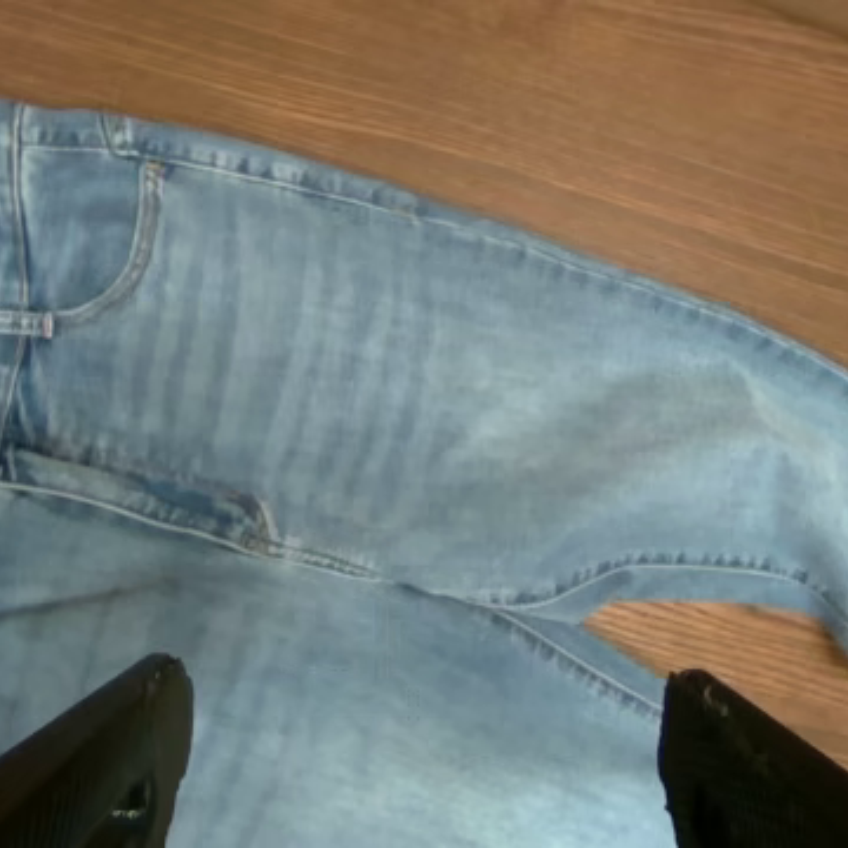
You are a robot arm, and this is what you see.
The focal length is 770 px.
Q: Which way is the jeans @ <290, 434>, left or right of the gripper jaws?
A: Left
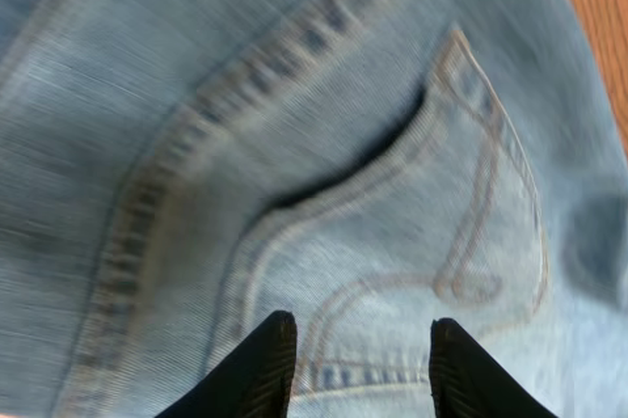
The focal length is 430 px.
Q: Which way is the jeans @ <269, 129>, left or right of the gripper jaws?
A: Left
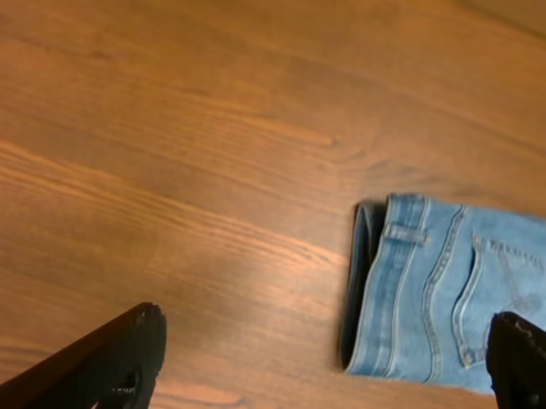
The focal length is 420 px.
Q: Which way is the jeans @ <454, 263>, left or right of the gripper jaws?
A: Right
